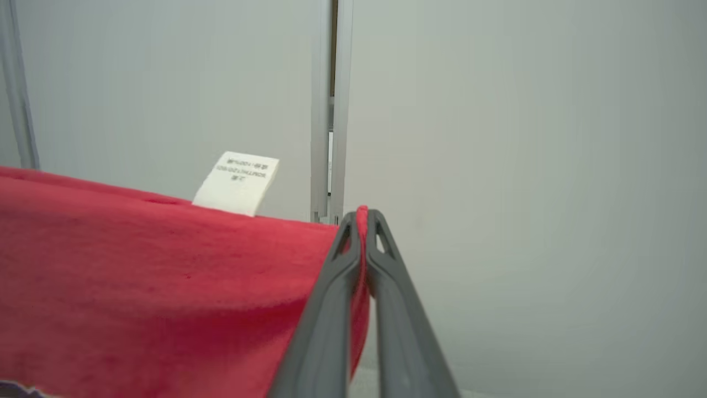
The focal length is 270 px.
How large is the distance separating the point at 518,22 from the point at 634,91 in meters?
0.234

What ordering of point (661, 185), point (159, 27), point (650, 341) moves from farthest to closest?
point (159, 27), point (650, 341), point (661, 185)

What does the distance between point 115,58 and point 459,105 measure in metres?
0.857

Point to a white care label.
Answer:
(237, 182)

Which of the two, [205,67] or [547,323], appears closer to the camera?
[547,323]

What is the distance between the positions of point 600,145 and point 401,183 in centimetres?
36.3

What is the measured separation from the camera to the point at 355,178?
58.9 cm

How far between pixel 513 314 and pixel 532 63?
49.3cm

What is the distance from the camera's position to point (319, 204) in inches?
24.57

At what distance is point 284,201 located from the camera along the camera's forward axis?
0.645m

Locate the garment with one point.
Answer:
(166, 276)

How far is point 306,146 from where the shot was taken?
2.002 feet

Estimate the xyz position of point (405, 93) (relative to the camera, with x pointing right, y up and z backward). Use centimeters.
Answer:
(10.2, 20.8, -53.9)

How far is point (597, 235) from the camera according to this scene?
0.502 m

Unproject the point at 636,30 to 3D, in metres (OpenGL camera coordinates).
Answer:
(0.484, 0.288, -0.437)

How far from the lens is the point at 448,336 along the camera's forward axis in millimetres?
601

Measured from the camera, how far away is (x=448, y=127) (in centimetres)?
53.2

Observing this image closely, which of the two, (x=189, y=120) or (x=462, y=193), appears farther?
(x=189, y=120)

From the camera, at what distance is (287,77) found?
0.592m
